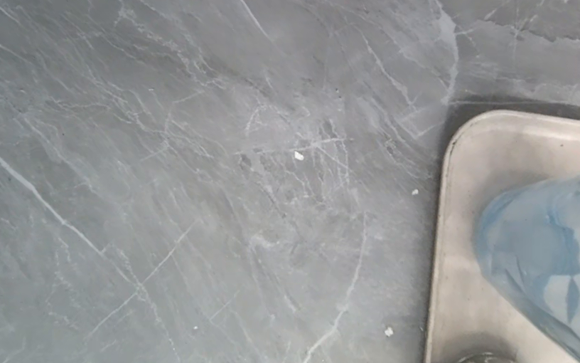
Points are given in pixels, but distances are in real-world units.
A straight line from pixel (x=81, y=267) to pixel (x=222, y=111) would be 0.110 m long.
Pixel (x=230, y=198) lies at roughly 0.279 m from the camera.
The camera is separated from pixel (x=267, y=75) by 0.278 m.
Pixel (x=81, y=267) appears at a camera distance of 0.281 m.
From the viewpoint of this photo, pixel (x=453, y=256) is 0.270 m away.
